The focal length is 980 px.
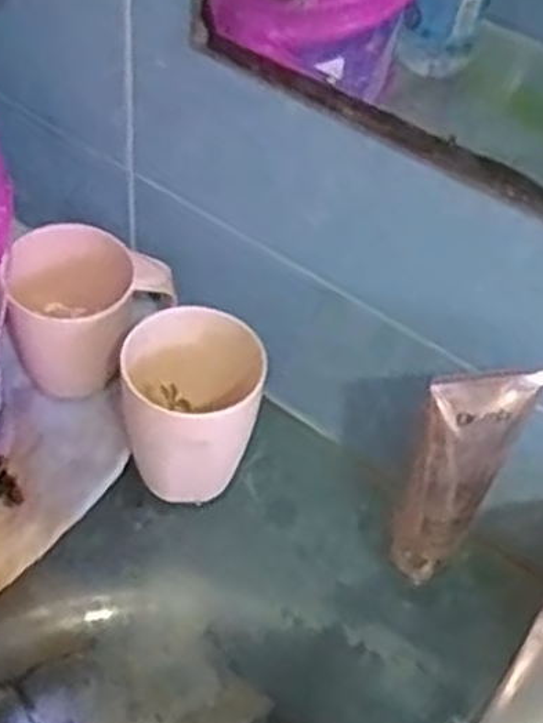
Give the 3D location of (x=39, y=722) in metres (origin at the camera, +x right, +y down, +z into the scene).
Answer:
(-0.133, 0.207, 0.547)

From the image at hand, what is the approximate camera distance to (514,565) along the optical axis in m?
0.574

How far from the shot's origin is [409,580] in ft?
1.918

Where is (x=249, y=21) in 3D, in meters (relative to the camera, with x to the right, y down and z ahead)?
(-0.014, -0.209, 0.614)

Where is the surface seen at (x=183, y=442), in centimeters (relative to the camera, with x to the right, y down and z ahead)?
(-4.7, 4.3, 51.5)

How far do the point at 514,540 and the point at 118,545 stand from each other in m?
0.229

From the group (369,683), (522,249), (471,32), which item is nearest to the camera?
(522,249)

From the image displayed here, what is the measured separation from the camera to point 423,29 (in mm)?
899

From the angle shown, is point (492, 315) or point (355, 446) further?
point (355, 446)

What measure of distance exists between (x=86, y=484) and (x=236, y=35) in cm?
29.1

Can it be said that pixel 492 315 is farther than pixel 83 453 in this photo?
No

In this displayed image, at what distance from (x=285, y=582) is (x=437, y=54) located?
0.553 metres

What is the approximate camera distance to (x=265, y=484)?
610 millimetres

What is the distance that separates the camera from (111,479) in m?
0.585

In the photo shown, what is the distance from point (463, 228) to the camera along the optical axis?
0.472m

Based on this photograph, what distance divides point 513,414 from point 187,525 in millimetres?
211

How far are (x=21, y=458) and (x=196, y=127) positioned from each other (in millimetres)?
225

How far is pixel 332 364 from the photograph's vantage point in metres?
0.602

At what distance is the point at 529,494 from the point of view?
550 millimetres

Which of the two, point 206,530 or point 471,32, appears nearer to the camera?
point 206,530

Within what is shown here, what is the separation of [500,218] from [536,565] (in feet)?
0.710

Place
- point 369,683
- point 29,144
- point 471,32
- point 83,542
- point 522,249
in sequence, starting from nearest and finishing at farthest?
point 522,249 → point 83,542 → point 29,144 → point 369,683 → point 471,32

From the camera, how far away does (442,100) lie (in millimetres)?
950
